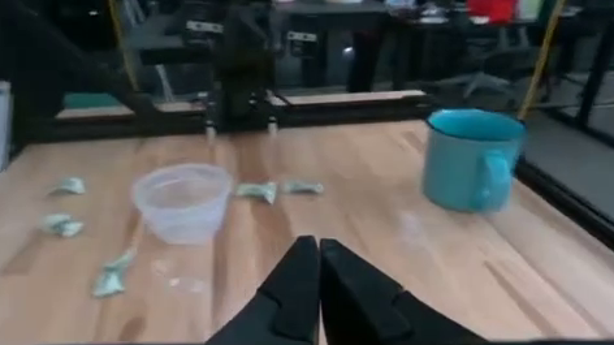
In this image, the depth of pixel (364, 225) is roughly 48 centimetres.
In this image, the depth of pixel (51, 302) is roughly 36 centimetres.
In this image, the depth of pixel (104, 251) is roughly 43 centimetres.
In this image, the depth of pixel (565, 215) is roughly 51 centimetres.
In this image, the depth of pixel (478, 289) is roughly 39 centimetres.
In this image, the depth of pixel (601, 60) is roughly 291 centimetres.
